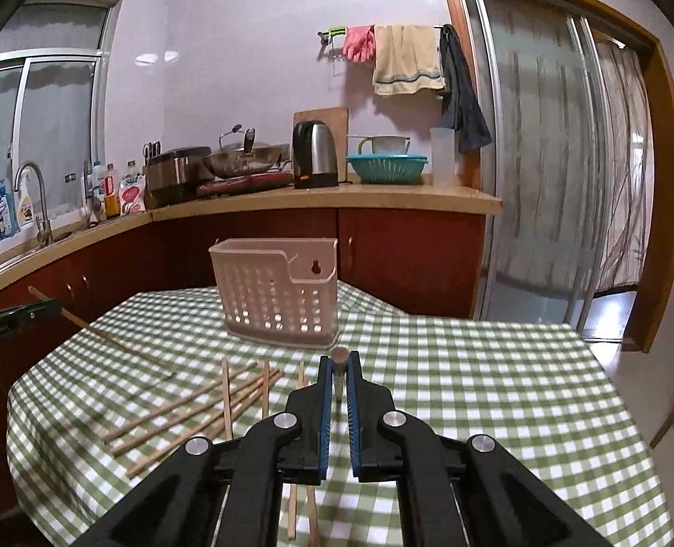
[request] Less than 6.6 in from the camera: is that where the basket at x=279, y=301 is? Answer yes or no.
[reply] no
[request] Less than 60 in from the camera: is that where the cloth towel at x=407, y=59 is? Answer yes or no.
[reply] yes
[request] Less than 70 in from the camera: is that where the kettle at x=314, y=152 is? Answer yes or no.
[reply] yes
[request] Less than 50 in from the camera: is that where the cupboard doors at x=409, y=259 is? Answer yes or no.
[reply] yes
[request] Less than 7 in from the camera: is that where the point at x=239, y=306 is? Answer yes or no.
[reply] no
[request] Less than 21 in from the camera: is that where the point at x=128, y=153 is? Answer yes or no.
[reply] no
